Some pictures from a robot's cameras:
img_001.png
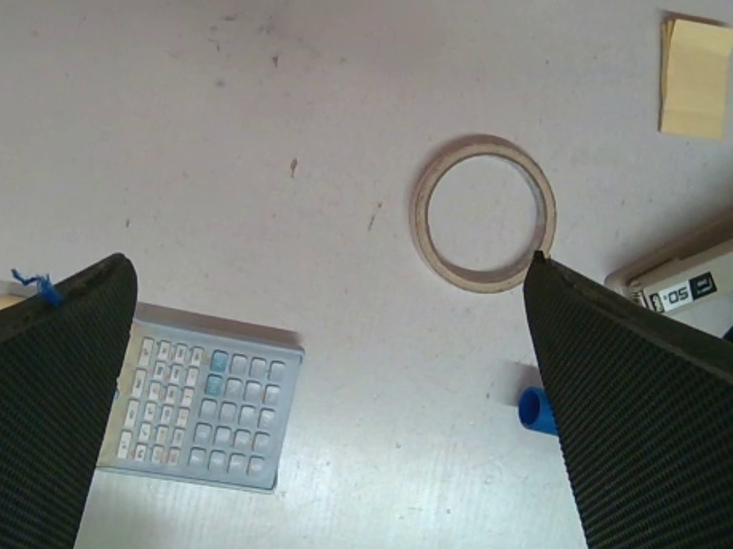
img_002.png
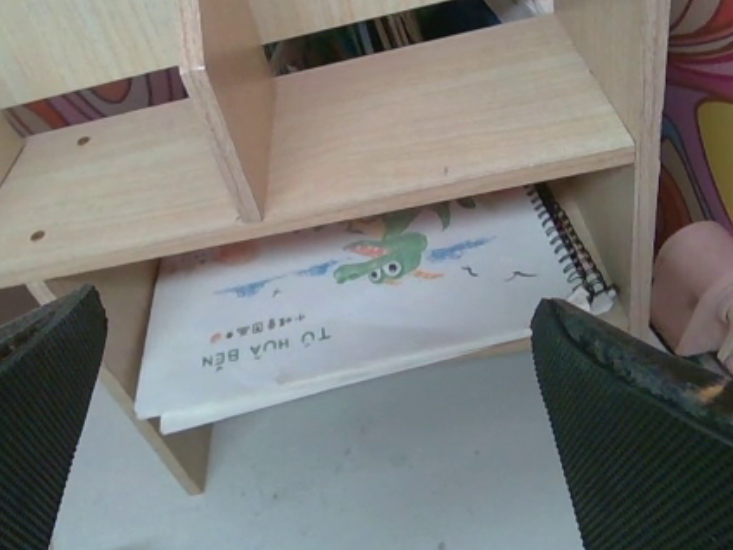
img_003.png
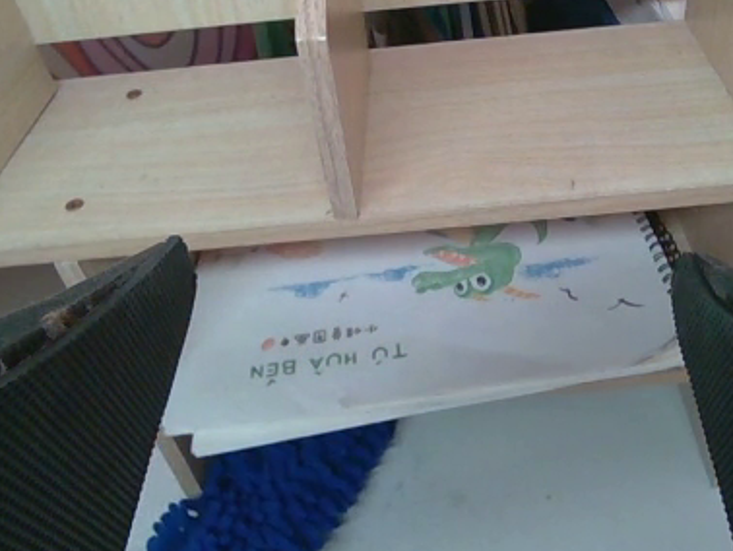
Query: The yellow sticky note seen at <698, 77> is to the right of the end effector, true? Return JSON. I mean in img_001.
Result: {"value": true}
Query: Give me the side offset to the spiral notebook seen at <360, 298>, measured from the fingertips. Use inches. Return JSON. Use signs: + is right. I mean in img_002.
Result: {"right_in": 0.9}
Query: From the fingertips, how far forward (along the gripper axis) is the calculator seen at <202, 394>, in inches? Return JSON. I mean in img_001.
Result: {"value_in": 2.0}
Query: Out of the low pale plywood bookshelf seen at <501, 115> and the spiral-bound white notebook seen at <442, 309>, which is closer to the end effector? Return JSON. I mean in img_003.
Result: {"value": "low pale plywood bookshelf"}
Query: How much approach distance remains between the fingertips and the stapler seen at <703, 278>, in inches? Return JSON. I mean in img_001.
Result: {"value_in": 4.7}
